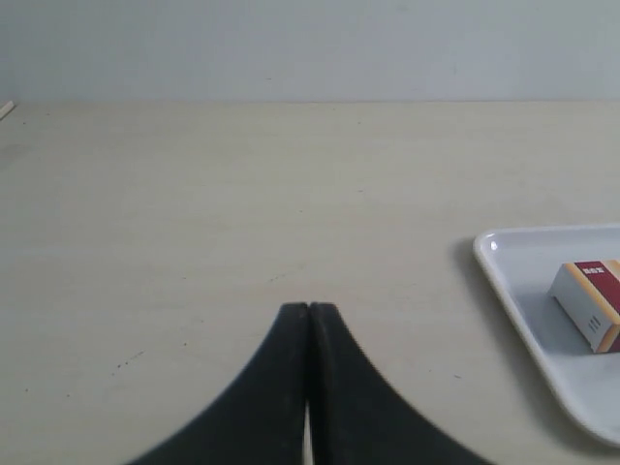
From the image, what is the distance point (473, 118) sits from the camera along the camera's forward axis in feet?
2.082

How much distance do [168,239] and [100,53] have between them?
0.337 metres

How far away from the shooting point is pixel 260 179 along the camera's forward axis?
0.500 m

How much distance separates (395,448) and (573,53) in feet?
2.378

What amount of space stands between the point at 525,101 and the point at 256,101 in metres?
0.382

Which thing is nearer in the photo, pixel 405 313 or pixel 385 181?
pixel 405 313

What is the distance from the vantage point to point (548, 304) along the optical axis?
35.8 cm

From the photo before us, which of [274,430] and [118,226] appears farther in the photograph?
[118,226]

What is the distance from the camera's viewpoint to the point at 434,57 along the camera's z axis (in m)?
0.644

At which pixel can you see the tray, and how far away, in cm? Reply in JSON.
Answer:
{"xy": [504, 281], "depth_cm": 37.7}

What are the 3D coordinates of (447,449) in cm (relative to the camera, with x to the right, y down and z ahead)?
(1.8, 3.1, 6.2)

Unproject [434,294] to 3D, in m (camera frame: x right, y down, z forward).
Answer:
(0.096, 0.064, 0.365)

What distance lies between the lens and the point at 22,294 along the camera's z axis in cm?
36.1

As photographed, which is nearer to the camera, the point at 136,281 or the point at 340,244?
the point at 136,281

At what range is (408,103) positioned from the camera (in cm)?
67.5

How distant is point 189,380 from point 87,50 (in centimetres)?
48.8

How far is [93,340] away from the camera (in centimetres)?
32.7

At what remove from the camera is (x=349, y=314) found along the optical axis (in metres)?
0.349
